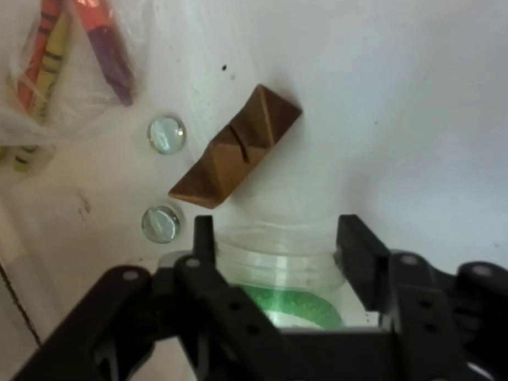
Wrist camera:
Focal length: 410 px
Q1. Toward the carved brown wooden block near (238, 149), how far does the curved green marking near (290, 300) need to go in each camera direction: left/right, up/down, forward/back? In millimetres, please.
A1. left 27, up 69, back 26

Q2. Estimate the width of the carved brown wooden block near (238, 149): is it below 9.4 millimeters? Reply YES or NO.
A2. NO.

